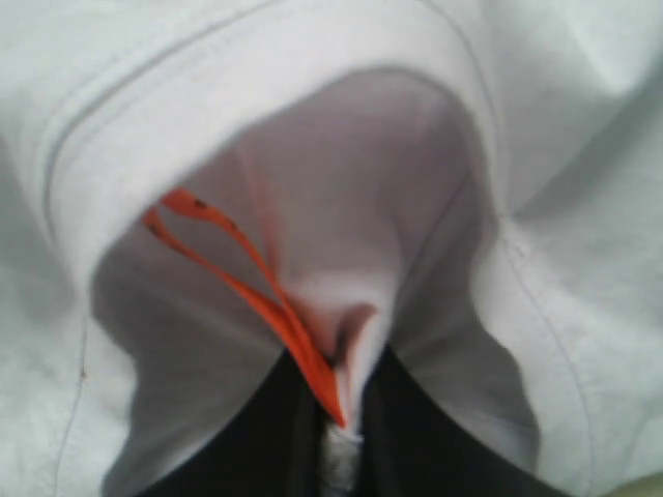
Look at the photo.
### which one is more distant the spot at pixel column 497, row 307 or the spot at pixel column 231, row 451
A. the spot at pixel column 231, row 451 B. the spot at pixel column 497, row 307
B. the spot at pixel column 497, row 307

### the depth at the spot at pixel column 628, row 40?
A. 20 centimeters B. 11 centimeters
B. 11 centimeters

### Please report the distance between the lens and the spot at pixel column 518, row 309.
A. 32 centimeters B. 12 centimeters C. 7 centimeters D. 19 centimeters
B. 12 centimeters

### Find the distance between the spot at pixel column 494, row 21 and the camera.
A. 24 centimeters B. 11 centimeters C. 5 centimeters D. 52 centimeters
B. 11 centimeters

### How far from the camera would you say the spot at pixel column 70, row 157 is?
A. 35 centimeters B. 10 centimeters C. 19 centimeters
B. 10 centimeters

